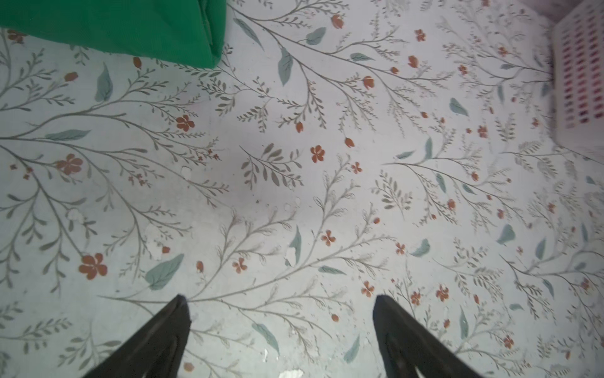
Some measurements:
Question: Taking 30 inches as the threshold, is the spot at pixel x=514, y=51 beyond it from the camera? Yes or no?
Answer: No

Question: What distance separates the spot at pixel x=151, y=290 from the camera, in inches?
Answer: Maybe 6.6 inches.

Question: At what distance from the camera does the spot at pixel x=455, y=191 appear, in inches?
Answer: Looks like 10.0 inches.

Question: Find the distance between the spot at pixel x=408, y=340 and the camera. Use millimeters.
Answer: The depth is 70 millimeters.

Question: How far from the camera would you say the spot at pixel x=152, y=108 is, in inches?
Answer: 7.3 inches or so.

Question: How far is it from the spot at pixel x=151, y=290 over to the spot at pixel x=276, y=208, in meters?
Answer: Around 0.117 meters.

